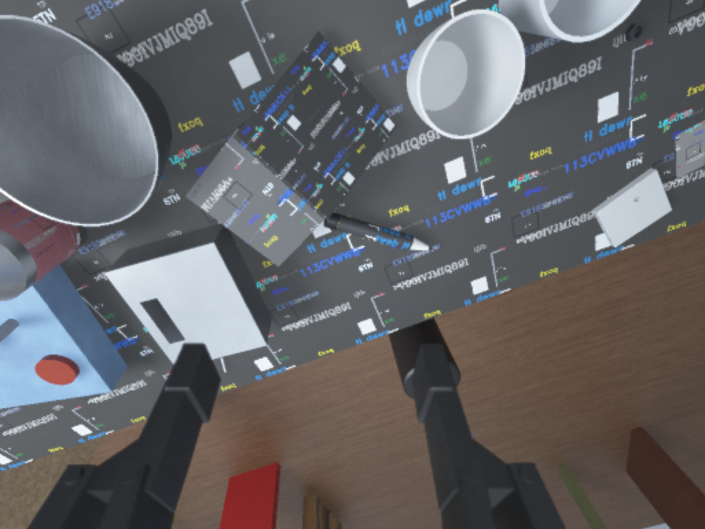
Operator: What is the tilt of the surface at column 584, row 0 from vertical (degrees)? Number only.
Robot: 8
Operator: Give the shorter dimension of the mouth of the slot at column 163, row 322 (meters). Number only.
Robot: 0.02
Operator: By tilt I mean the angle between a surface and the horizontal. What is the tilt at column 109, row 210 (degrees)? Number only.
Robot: 81
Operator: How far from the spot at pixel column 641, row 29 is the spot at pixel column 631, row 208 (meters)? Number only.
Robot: 0.18
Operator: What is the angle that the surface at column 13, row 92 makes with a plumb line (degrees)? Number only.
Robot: 13
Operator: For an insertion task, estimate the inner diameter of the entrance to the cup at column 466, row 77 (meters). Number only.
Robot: 0.08
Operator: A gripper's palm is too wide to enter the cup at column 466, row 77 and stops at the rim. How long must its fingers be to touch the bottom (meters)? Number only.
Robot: 0.08
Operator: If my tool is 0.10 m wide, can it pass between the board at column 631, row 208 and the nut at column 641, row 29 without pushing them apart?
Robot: Yes
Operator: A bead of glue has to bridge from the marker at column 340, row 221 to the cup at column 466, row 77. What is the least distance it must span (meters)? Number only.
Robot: 0.12
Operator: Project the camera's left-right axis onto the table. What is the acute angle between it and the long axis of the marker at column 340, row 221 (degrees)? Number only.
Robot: 19
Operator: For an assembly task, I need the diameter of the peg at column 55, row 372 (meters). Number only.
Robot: 0.04
